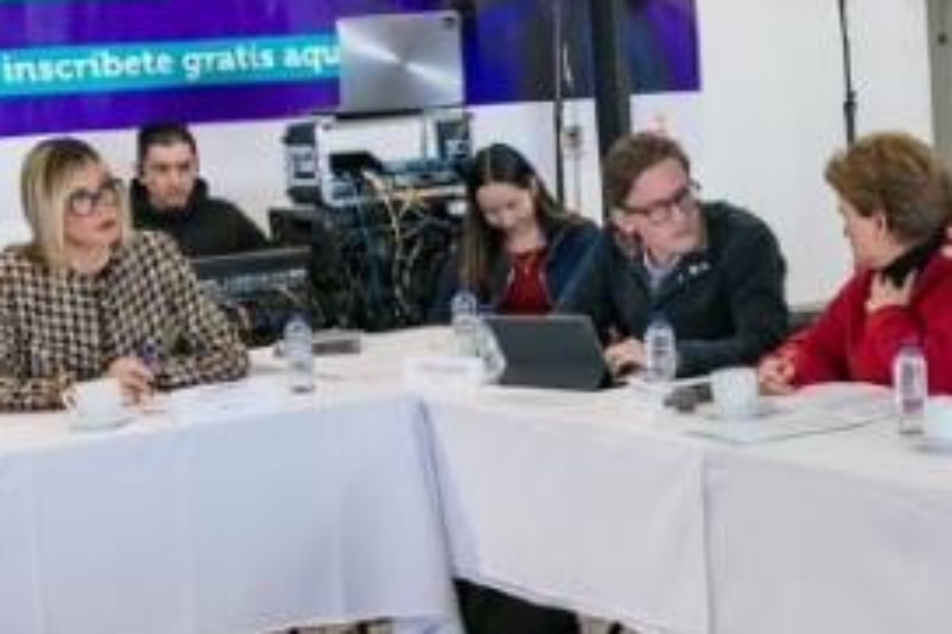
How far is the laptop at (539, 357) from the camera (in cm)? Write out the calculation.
Endpoints: (493, 351), (605, 352)
Actual size ≈ 21.1 cm
Apparent size = √((605 - 493)² + (352 - 351)²) = 112 px
Focal length ≈ 2570 px
Distance = focal length · actual size / apparent size = 2570 · 21.1 / 112 = 484.2 cm
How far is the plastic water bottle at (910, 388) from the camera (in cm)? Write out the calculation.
Endpoints: (907, 343), (913, 434)
Actual size ≈ 15.2 cm
Apparent size = √((913 - 907)² + (434 - 343)²) = 91 px
Distance = focal length · actual size / apparent size = 2570 · 15.2 / 91 = 429.3 cm
